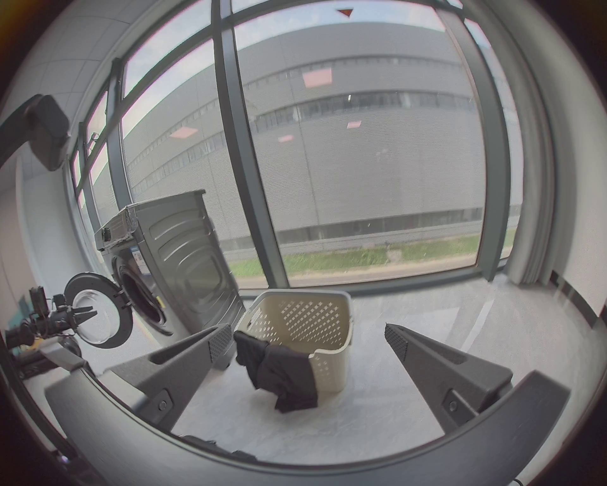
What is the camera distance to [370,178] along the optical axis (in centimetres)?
79.9

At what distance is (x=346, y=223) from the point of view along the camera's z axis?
0.917 metres

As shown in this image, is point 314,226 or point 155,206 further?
point 314,226

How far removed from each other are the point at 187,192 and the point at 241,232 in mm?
475

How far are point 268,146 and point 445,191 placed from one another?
3.414ft

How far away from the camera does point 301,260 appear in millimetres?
1058

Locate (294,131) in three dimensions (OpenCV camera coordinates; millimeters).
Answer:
(-50, -584, 761)

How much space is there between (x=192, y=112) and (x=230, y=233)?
89.5cm

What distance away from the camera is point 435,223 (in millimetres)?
819

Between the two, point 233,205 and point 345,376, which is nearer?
point 345,376

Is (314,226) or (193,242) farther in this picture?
(314,226)

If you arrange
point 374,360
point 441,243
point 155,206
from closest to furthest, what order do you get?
point 155,206 < point 374,360 < point 441,243

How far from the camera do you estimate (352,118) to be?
691mm

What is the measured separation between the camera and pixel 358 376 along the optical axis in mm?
552

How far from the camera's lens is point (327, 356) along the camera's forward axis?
381mm

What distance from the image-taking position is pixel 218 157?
2.898 ft

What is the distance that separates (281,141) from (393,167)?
2.010ft

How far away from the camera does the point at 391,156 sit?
2.404 ft

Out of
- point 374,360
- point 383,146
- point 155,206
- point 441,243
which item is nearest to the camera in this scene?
point 155,206

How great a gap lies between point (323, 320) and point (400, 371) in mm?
408

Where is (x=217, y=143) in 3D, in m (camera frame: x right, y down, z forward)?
(-0.536, -0.616, 0.852)

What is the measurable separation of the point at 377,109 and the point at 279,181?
654 mm

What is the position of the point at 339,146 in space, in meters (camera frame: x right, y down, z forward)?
(0.181, -0.495, 0.760)
